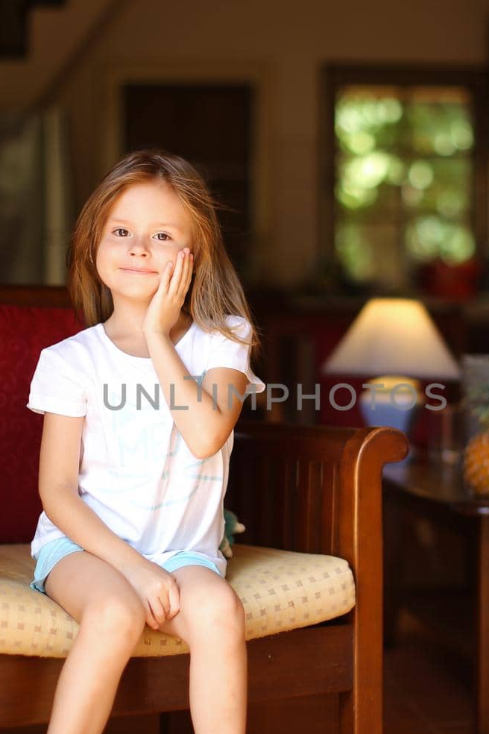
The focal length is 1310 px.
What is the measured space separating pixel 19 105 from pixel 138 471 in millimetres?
4711

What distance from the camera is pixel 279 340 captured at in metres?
4.56

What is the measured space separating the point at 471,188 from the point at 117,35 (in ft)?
7.11

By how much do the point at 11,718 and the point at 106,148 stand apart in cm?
573

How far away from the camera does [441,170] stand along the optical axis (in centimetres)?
755

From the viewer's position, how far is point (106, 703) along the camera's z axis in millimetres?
1743

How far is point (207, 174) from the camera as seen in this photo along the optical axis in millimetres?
7137

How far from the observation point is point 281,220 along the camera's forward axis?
7371 mm

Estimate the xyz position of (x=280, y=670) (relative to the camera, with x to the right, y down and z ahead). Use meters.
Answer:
(0.05, 0.45, 1.95)

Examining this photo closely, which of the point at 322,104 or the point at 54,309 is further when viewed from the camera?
the point at 322,104

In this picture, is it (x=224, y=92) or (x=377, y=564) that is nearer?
(x=377, y=564)

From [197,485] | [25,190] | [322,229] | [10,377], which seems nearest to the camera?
[197,485]

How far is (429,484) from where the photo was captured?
2933 millimetres

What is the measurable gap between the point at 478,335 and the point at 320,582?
4.18 metres

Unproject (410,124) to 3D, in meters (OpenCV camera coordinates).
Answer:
(0.95, -1.38, 7.51)

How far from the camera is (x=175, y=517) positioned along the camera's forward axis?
1.94 meters

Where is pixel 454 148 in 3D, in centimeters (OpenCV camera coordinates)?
(121, -125, 755)

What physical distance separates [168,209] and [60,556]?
0.55 metres

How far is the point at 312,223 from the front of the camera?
7.39 m

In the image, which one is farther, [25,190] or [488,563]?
[25,190]

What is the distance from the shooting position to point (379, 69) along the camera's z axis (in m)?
7.40

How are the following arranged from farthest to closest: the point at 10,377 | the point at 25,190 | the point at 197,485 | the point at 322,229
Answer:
the point at 322,229 → the point at 25,190 → the point at 10,377 → the point at 197,485

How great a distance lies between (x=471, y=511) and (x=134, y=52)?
5.22 meters
